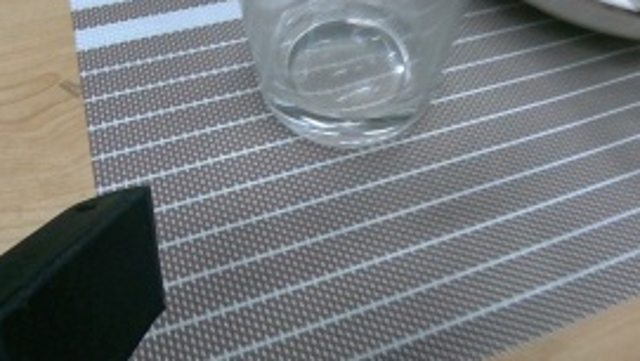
Point (327, 109) or point (551, 46): which one is farther away from the camera? Reply in plain English.
Answer:
Of point (327, 109) and point (551, 46), the more remote from the camera is point (551, 46).
Point (98, 140) or point (171, 312): which one is farther away from the camera? Reply in plain English.
Answer:
Of point (98, 140) and point (171, 312), the more remote from the camera is point (98, 140).
Point (260, 107) or point (523, 279): which one is farther away from the camera? Reply in plain English.
Answer:
Of point (260, 107) and point (523, 279), the more remote from the camera is point (260, 107).
